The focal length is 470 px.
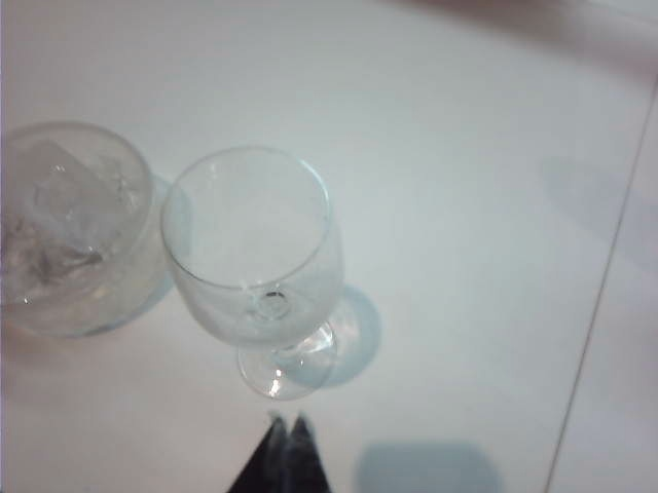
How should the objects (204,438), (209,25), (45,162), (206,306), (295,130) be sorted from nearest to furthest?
(206,306) → (204,438) → (45,162) → (295,130) → (209,25)

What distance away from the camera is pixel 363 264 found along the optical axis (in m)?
0.39

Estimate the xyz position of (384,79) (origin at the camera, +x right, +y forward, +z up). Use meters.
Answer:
(0.051, 0.491, 0.174)

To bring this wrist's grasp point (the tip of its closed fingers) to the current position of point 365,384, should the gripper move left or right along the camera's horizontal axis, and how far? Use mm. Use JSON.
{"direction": "right", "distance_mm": 32}

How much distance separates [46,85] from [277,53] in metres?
0.24

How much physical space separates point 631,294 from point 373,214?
0.720ft

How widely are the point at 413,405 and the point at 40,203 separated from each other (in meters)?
0.31

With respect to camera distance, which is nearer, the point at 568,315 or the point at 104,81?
the point at 568,315

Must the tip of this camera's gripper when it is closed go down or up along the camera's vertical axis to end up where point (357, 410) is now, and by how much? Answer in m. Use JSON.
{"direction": "down", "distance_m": 0.082}

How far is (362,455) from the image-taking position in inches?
12.74

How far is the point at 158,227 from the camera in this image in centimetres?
35.6

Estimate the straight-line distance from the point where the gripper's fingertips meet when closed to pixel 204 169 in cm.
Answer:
12.2

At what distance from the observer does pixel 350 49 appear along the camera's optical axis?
0.51 metres

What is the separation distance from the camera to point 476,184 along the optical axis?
0.43 m

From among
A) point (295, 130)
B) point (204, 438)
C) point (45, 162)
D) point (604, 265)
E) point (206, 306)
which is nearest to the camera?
point (206, 306)

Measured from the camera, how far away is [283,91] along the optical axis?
0.48m

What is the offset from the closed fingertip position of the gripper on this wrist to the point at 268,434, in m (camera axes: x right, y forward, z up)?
(-0.037, 0.233, -0.096)

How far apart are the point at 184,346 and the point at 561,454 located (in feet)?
0.93

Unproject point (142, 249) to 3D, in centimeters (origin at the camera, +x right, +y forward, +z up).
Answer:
(-13.8, 33.6, -0.3)

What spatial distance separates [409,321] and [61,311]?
0.25m

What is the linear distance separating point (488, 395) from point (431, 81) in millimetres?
318

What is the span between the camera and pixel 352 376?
1.144 ft

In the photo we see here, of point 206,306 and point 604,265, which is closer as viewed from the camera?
point 206,306

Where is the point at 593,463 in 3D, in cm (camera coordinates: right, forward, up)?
(17.8, 32.3, -15.1)

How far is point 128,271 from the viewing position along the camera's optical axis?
1.095ft

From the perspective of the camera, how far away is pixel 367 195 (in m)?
0.42

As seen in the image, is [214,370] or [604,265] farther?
[604,265]
